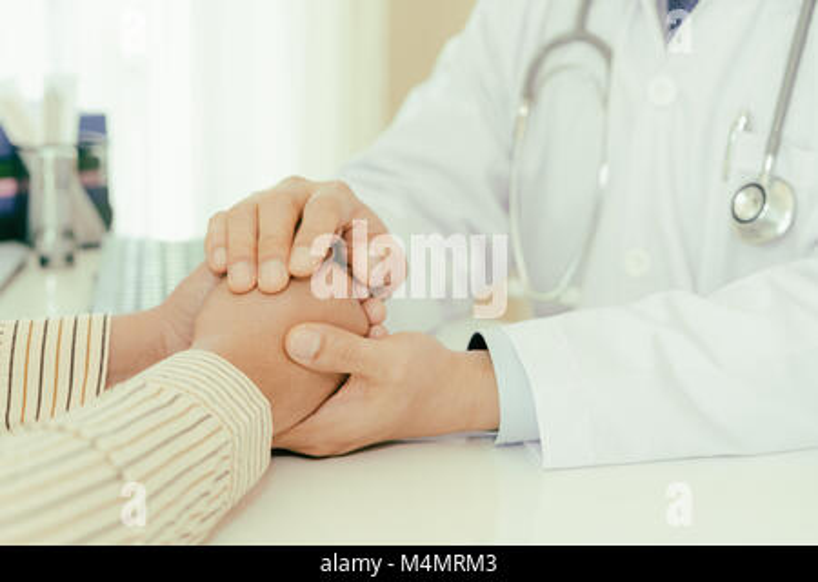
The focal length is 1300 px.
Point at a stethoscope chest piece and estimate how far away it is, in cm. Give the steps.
Position in the image: (764, 210)
Edges: (738, 233), (789, 186)
Size in the image = sqrt((789 - 738)^2 + (233 - 186)^2) = 69 px
Real size ≈ 4.7 cm
Depth = focal length * real size / size in the image = 1300 * 4.7 / 69 = 88.6 cm
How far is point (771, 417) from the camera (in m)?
0.745
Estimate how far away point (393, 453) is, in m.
0.729
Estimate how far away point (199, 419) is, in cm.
63.0
